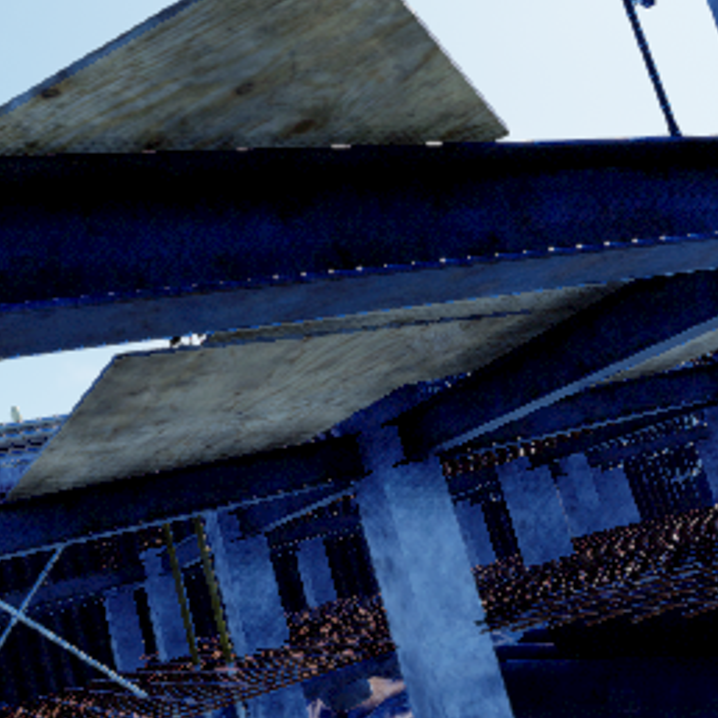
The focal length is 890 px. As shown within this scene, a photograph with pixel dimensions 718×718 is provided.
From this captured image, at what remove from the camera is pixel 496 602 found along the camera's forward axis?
887 centimetres

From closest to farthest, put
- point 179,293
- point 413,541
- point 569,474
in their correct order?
point 179,293
point 413,541
point 569,474

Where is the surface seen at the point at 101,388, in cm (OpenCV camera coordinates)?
(-121, 14, 419)

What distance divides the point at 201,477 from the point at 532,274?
5.02m

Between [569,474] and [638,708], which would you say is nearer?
[638,708]

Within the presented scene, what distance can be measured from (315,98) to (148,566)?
15.3m

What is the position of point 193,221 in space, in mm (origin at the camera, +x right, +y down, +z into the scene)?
(-436, -362, 2359)

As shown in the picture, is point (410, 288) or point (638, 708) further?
point (638, 708)

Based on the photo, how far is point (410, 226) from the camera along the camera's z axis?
2643 millimetres

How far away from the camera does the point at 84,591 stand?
1601cm

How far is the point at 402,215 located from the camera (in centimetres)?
264

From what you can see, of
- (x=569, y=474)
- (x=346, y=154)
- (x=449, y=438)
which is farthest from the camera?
(x=569, y=474)

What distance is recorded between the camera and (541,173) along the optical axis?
2.93m

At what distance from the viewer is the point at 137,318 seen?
2.20m

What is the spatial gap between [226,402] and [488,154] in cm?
290

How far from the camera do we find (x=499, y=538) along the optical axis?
30944 millimetres

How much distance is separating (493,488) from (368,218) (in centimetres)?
1817

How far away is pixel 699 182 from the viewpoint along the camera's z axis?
323cm

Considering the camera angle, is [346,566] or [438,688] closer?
[438,688]

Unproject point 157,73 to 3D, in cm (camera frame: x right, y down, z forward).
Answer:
(-43, -60, 190)

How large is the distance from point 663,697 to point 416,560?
102 inches

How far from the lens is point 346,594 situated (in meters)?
27.9

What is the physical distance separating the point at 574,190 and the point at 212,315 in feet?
4.40
